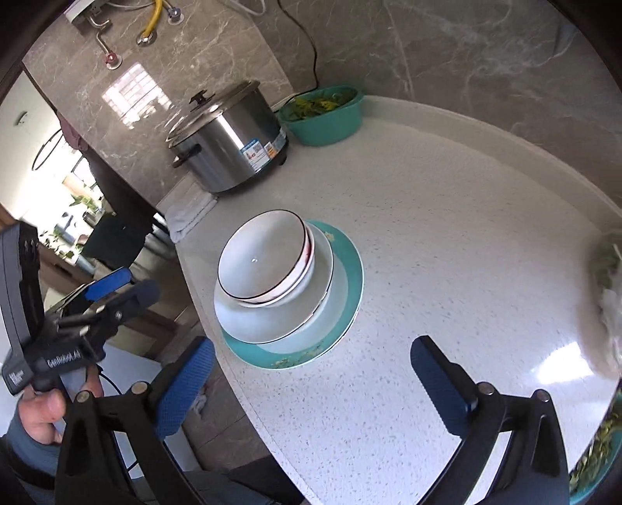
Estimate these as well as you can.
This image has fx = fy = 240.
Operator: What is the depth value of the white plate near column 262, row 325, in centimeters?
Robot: 24.9 centimeters
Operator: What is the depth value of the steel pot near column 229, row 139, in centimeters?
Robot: 41.1 centimeters
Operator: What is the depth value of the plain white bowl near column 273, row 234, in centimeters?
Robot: 27.3 centimeters
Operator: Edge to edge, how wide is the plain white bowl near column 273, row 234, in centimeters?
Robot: 11.6 centimeters
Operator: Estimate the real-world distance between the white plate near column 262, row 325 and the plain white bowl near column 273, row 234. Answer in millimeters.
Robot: 104 millimeters
